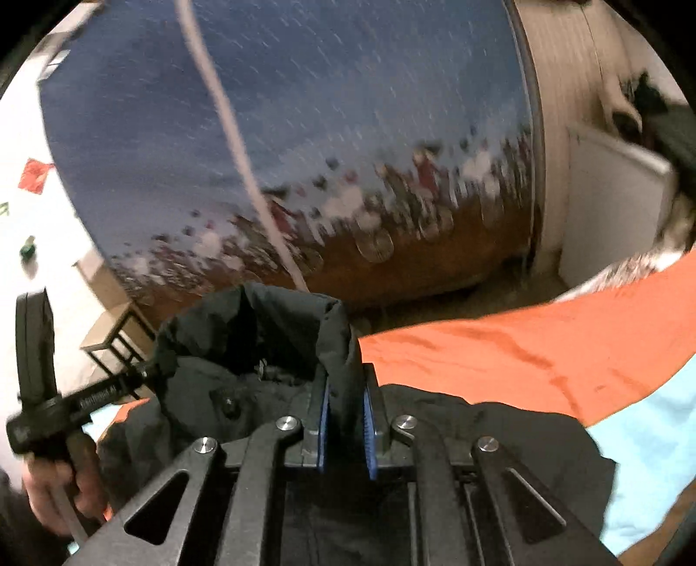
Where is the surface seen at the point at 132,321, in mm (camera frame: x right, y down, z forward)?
(-901, 87, 858)

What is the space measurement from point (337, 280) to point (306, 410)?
2.209 feet

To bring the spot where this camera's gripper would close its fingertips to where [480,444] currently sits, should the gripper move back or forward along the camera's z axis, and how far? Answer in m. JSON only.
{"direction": "back", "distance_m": 0.066}

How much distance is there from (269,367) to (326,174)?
0.458 meters

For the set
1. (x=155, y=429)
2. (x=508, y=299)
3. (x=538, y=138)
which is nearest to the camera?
(x=155, y=429)

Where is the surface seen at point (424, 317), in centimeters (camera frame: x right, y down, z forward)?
(26.8, 5.6, 88.2)

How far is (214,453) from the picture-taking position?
63 millimetres

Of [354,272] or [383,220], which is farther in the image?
[354,272]

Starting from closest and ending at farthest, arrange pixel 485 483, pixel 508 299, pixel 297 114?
pixel 485 483
pixel 297 114
pixel 508 299

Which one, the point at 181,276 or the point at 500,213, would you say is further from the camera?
the point at 181,276

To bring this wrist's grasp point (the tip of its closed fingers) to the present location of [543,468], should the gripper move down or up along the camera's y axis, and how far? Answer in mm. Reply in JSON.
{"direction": "down", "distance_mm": 67}

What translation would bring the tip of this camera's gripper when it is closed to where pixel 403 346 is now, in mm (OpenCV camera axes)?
(65, 16, 172)

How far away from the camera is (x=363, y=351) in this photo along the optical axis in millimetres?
320

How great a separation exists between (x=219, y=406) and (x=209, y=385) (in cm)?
2.4

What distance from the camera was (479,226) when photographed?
67.2cm

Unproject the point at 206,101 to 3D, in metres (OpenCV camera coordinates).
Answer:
(-0.319, -0.457, 0.419)

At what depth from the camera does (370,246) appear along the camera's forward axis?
0.681 meters

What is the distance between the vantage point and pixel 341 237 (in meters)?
0.656

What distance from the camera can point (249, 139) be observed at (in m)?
0.487

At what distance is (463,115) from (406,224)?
1.067 ft

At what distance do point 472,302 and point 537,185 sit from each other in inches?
18.84

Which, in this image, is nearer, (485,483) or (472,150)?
(485,483)

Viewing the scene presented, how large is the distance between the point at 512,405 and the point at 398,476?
0.661 ft

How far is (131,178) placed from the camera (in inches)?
20.06

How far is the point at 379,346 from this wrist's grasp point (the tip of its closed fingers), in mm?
192

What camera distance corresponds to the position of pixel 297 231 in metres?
0.633

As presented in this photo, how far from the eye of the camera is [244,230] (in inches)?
24.59
